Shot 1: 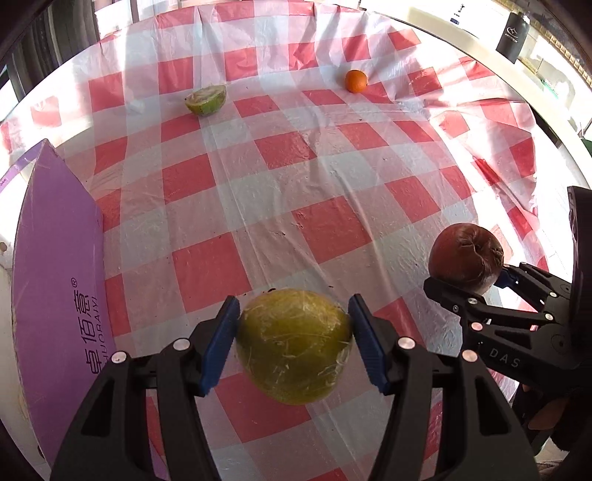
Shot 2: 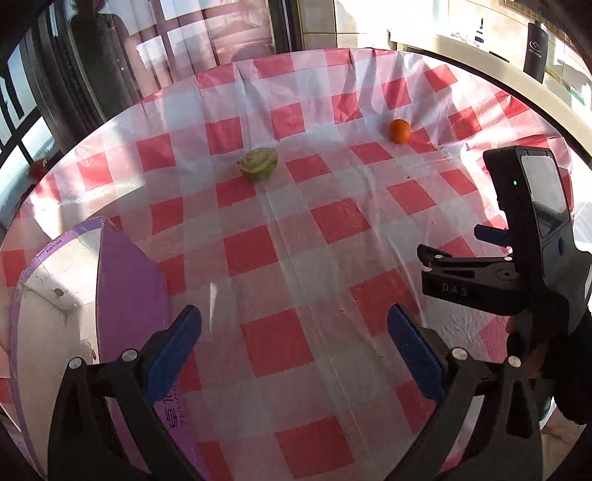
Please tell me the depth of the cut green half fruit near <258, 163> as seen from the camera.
29.8 cm
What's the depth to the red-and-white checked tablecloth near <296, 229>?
27.0 cm
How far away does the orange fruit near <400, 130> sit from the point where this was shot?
32.9 cm
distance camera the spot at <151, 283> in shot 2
20.2 cm
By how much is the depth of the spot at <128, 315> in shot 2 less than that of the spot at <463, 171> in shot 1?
14.0 cm
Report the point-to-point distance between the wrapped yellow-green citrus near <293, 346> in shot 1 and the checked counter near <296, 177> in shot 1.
17.9 cm
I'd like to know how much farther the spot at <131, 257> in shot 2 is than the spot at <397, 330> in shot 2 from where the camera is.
8.0 cm
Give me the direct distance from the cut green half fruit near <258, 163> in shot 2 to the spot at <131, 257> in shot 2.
20.2 cm
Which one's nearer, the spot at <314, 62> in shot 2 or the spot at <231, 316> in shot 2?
The spot at <231, 316> in shot 2
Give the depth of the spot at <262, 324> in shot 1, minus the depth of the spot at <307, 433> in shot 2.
-5.7 cm
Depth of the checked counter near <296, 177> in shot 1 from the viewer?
22.7 cm
